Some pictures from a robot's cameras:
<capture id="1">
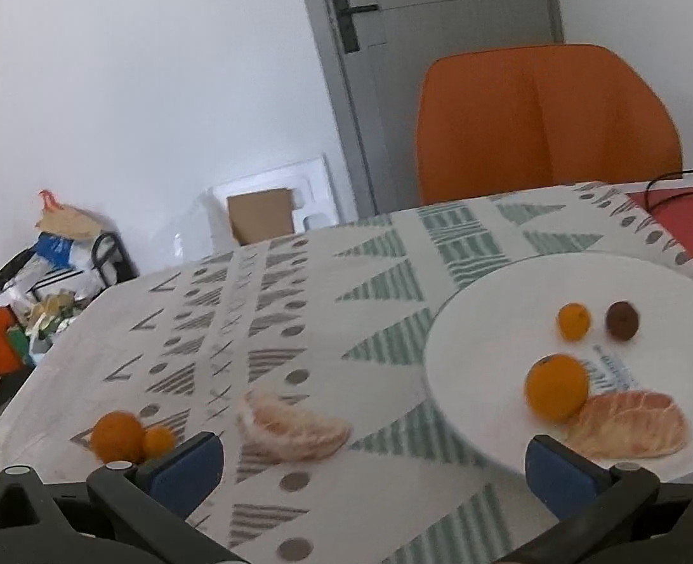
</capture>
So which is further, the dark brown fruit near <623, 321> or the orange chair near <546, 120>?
the orange chair

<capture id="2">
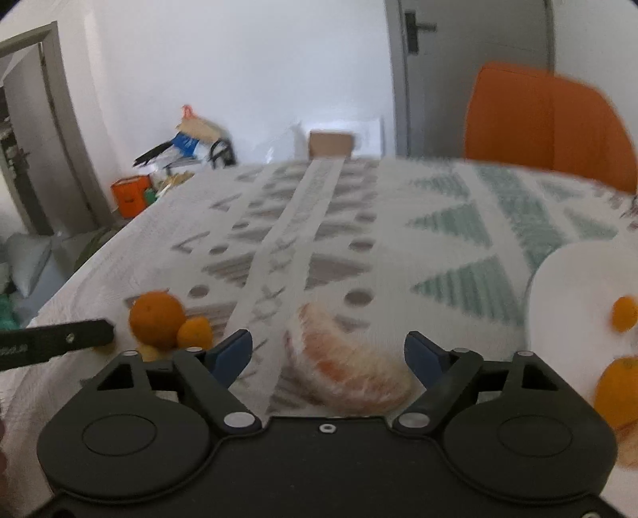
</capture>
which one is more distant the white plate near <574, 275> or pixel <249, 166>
pixel <249, 166>

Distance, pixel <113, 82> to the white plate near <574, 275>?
around 104.5 inches

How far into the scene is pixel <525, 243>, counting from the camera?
around 8.6 inches

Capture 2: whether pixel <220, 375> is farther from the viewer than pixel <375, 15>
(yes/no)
no

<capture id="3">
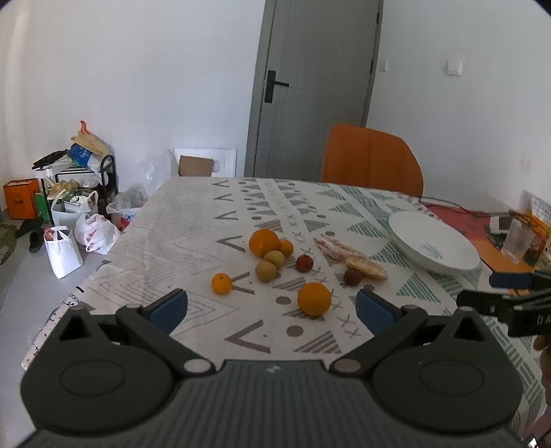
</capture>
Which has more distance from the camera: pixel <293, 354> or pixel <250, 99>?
pixel <250, 99>

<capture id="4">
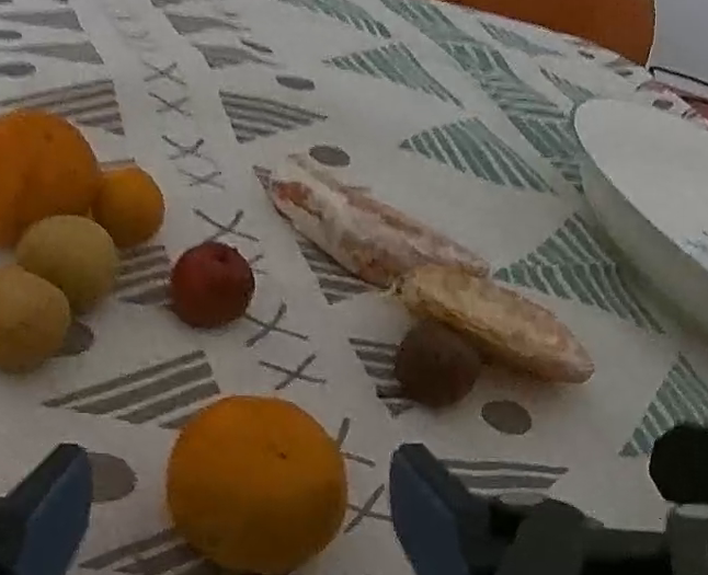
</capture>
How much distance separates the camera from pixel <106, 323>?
around 8.6 inches

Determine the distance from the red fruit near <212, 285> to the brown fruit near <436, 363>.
around 2.6 inches

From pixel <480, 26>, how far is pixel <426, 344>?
around 16.2 inches

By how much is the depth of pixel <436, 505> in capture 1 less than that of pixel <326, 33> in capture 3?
46.5 inches

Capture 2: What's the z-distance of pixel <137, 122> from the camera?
around 67.3 inches

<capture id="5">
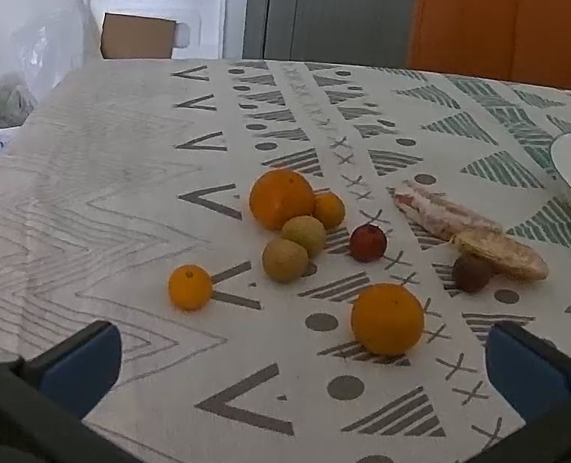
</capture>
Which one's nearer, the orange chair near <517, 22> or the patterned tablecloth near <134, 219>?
the patterned tablecloth

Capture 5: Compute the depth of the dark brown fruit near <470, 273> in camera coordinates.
around 13.1 inches

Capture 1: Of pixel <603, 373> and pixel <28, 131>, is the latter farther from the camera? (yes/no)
yes

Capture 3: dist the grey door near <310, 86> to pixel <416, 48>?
around 31.7 inches

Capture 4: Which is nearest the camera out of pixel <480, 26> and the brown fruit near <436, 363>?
the brown fruit near <436, 363>

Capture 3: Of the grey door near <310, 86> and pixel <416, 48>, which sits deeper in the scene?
the grey door near <310, 86>

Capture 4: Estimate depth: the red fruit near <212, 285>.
around 8.9 inches

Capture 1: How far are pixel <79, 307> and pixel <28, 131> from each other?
around 32.2 inches

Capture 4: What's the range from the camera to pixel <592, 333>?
around 11.8 inches

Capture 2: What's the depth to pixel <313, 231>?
around 10.4 inches

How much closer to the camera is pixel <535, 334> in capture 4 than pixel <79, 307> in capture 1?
56.1 inches

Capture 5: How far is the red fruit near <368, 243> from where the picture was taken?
around 13.8 inches

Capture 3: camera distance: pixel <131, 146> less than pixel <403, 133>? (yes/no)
no

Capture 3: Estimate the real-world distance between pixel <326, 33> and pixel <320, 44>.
around 4.6 inches

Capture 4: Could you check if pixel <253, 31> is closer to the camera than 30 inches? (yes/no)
yes

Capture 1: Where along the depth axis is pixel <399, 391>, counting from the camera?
around 11.9 inches

